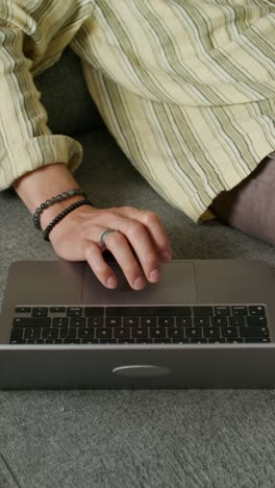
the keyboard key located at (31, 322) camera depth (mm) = 914
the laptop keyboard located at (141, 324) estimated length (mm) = 269
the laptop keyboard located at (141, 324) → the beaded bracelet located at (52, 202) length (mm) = 227
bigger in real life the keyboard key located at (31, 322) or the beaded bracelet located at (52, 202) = beaded bracelet
